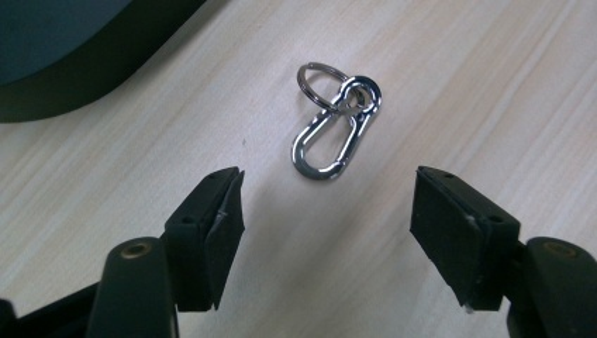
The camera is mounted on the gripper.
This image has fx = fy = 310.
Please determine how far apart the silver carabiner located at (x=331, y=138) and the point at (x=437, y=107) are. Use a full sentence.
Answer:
Measured in 3D, the distance from the silver carabiner located at (x=331, y=138) to the point at (x=437, y=107) is 5.0 cm.
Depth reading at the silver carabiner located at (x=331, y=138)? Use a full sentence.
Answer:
Along the camera's viewing axis, the silver carabiner located at (x=331, y=138) is 13.4 cm out.
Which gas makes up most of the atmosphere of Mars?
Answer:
Carbon dioxide
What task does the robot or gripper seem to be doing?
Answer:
Reaching to pick up a small metal item
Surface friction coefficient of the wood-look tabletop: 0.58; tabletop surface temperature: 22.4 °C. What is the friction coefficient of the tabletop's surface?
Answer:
0.58
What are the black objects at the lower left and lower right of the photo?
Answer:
Gripper fingers
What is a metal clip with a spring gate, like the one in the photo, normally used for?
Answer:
It is used to quickly attach things together, such as keys to a bag or belt loop.
